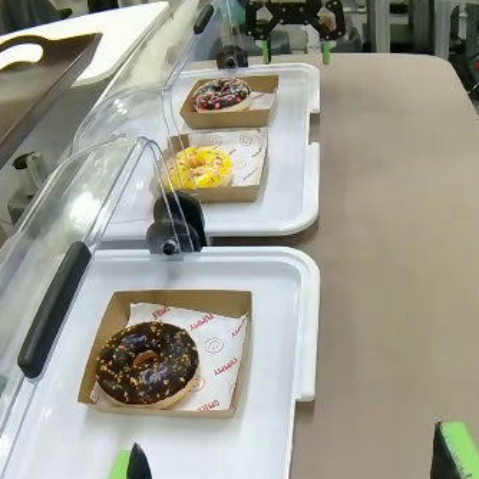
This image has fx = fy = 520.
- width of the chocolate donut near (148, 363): 9.1 centimeters
